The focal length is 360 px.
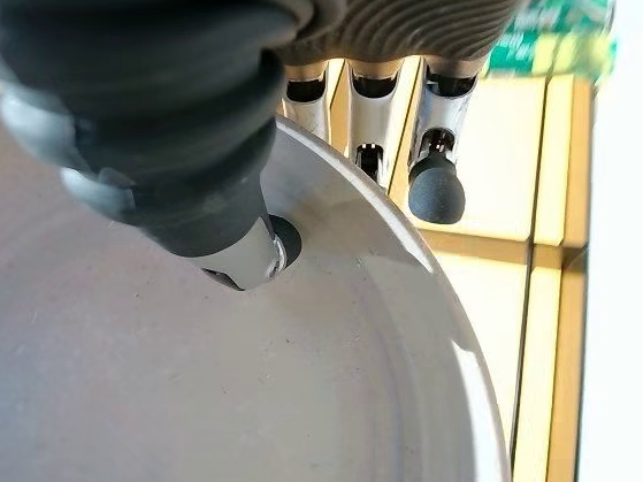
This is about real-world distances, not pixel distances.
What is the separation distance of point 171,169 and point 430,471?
0.111 metres

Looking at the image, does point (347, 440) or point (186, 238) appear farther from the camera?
point (347, 440)

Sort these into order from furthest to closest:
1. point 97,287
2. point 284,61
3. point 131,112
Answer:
point 97,287, point 284,61, point 131,112

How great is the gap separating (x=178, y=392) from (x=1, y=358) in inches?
3.01

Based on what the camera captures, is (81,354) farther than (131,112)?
Yes

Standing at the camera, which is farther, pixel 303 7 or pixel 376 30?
pixel 376 30

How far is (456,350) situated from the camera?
101 millimetres

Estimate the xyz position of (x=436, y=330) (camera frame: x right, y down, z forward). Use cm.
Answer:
(3.3, 2.6, 10.5)

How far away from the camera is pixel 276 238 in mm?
116

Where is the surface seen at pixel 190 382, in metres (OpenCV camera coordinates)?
(-0.051, 0.055, 0.138)

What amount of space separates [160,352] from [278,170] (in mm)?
88

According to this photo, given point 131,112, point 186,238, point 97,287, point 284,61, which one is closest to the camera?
point 131,112

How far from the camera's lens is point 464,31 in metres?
0.081

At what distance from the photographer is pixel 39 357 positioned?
0.475 ft

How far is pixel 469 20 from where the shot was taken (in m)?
0.078

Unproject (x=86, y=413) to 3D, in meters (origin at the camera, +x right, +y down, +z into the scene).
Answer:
(-0.093, 0.068, 0.139)

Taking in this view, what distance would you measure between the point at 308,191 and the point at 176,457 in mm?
110

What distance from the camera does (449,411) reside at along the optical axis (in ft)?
0.342

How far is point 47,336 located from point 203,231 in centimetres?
12.8

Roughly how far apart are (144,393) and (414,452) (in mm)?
103

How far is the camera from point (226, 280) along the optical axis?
0.095m

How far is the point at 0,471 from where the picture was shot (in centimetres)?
13.2

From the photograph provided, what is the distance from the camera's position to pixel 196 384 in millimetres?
138
